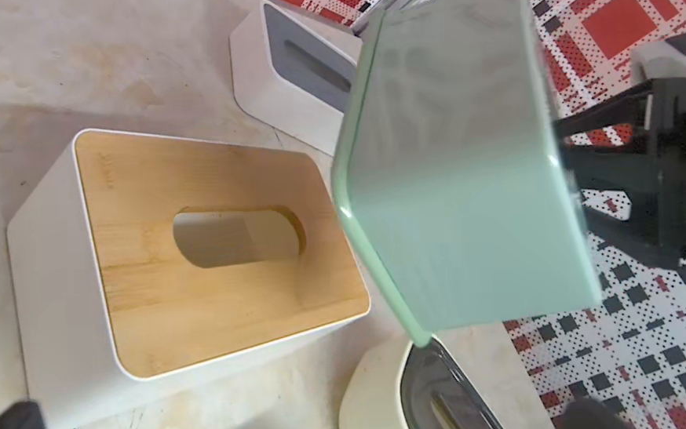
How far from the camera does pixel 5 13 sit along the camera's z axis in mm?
379

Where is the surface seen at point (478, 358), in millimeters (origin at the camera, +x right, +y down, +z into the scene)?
(164, 161, 704)

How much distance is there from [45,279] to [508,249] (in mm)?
239

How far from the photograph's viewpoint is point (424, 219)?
24.1 cm

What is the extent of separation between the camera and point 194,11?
1.872 feet

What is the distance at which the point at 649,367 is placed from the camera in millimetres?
778

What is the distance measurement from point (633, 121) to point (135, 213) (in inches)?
10.64

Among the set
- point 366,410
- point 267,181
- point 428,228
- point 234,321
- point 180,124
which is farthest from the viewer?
point 180,124

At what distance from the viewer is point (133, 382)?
0.811 feet

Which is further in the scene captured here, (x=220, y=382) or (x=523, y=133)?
(x=220, y=382)

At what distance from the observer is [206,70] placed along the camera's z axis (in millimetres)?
544

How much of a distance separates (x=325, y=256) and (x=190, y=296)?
0.127 metres

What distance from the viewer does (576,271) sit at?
0.826ft

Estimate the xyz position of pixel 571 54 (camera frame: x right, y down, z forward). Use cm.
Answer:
(33.8, -22.8, 79.7)

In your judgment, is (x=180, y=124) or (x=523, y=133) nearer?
(x=523, y=133)

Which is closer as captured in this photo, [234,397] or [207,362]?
[207,362]

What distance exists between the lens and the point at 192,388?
377 millimetres

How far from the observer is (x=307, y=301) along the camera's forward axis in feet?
1.165

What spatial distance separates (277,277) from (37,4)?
300 mm

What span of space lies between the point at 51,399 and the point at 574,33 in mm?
790

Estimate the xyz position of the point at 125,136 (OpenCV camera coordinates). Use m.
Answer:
(-0.126, -0.043, 0.294)

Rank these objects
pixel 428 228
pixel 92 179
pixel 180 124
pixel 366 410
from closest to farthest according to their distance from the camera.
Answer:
1. pixel 428 228
2. pixel 92 179
3. pixel 366 410
4. pixel 180 124

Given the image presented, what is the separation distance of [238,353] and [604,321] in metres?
0.662
